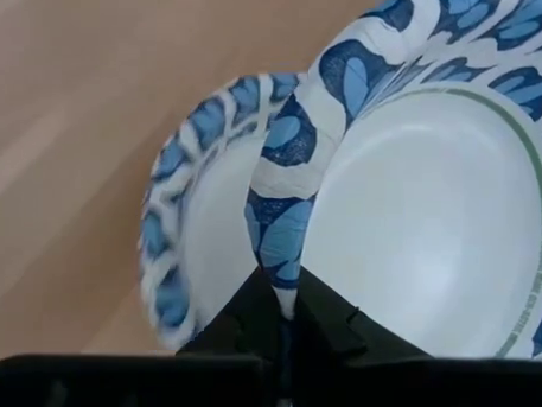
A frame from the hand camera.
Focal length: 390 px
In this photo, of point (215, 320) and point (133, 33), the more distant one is point (133, 33).
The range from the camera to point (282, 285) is 85 mm.
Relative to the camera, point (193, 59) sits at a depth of 233 mm.
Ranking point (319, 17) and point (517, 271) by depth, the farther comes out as point (319, 17).
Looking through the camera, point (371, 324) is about 68 mm away.
